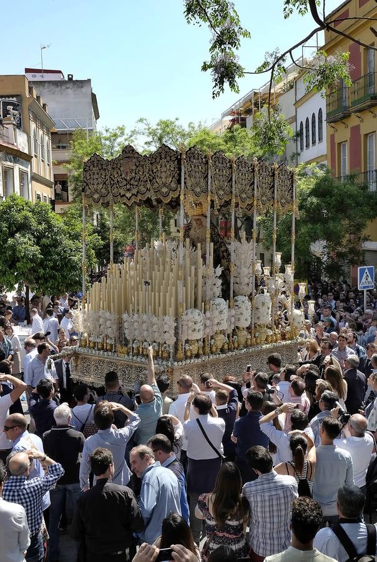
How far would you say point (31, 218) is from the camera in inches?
649

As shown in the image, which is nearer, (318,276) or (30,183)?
(318,276)

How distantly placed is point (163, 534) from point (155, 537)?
0.85 metres

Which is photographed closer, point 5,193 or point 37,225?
point 37,225

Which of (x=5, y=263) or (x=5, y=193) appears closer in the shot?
(x=5, y=263)

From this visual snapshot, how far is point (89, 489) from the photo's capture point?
13.0 ft

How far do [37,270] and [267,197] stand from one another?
7.72m

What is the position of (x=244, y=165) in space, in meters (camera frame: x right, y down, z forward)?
(0.92, -1.91, 9.99)

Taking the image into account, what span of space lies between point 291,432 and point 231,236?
5.64 m

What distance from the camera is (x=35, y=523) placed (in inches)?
168

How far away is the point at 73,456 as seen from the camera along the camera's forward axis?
536 centimetres

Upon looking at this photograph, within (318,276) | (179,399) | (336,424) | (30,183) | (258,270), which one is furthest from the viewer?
(30,183)

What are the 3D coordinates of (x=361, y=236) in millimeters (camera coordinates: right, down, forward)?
(6056, -1560, 21188)

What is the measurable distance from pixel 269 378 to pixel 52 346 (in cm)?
371

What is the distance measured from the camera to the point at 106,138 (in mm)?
31469

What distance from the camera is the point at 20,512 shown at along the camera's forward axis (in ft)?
12.1

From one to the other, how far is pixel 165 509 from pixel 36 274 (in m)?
12.9

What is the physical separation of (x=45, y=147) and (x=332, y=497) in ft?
103

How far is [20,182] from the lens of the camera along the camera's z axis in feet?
86.9

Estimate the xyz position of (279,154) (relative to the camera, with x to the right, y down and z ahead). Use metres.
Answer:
(1.62, -2.25, 10.80)

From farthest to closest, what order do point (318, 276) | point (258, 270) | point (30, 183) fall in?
1. point (30, 183)
2. point (318, 276)
3. point (258, 270)

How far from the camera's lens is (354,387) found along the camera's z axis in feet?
24.8

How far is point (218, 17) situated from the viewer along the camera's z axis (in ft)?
28.9
